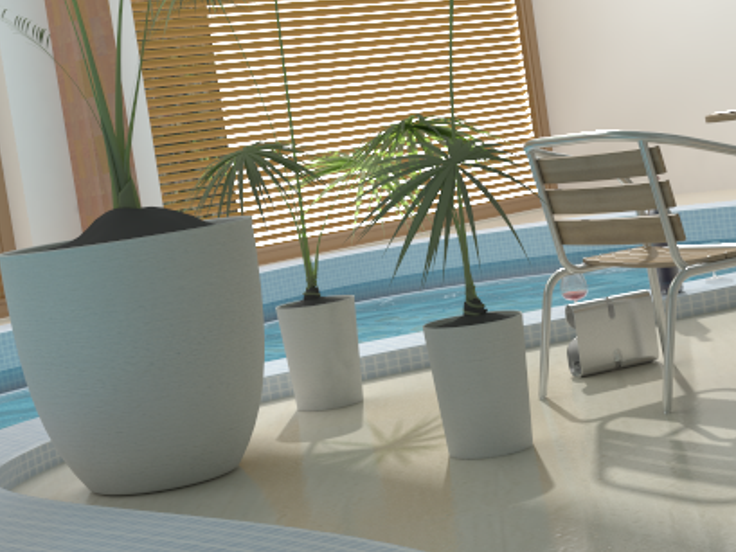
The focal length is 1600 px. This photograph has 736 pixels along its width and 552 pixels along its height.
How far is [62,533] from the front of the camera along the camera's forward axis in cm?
333

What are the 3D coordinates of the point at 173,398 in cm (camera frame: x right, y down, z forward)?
(-47, 30, 389)

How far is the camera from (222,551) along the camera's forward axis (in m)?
2.97

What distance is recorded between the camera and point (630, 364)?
15.9 feet

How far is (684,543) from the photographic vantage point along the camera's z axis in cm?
285

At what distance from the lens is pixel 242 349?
401cm

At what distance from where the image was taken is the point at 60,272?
3849mm

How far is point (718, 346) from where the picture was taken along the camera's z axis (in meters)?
5.00

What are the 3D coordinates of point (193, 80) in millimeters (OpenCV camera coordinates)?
(-1293, -1454, 11825)

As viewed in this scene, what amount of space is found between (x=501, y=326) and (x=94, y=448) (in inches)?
41.3

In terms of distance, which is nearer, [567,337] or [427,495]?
[427,495]

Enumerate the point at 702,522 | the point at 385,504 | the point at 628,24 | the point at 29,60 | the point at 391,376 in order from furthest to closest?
the point at 628,24 > the point at 29,60 > the point at 391,376 > the point at 385,504 > the point at 702,522

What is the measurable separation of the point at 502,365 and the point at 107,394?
3.15ft

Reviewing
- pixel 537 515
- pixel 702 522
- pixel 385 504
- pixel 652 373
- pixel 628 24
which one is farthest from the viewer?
pixel 628 24

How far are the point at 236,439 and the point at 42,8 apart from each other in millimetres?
6982

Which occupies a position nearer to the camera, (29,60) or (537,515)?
(537,515)

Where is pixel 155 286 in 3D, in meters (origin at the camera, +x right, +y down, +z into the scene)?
(-0.51, 0.03, 3.84)

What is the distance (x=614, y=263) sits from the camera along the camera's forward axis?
4.47 m

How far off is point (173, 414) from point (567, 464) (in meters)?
0.97

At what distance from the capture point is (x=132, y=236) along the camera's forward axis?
3.94m

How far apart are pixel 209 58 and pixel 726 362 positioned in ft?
25.6

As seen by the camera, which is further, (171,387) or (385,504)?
(171,387)

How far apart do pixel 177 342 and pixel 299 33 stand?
8.89 m
